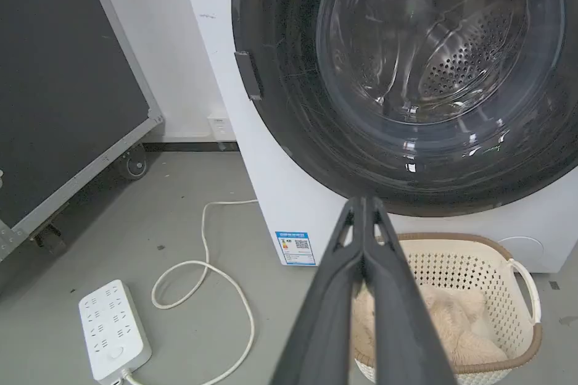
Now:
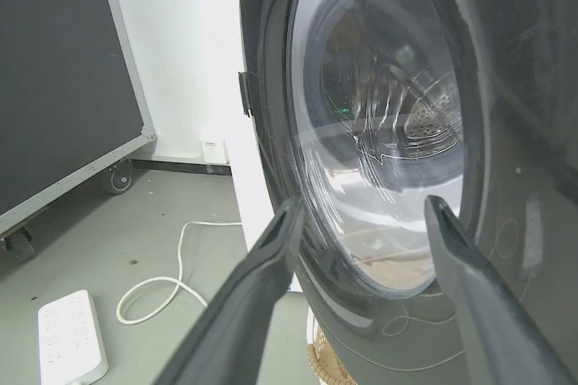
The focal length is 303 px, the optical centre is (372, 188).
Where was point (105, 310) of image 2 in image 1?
[141, 297]
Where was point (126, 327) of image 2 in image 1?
[163, 312]
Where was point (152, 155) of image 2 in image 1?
[163, 137]
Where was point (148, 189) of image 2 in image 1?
[164, 171]
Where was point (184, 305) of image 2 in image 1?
[214, 286]
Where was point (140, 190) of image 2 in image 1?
[156, 173]
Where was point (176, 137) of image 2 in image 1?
[183, 117]
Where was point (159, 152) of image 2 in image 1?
[169, 133]
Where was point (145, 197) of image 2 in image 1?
[163, 181]
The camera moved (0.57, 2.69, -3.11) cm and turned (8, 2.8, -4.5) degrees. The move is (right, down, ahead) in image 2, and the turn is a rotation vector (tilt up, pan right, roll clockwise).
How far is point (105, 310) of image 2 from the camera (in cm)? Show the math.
Match in image 1: (141, 297)
Lens distortion: too large to triangulate
Depth by eye ≈ 65.7 cm
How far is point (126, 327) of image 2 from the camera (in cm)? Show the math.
Match in image 1: (163, 312)
Lens distortion: too large to triangulate
Depth by eye ≈ 62.1 cm
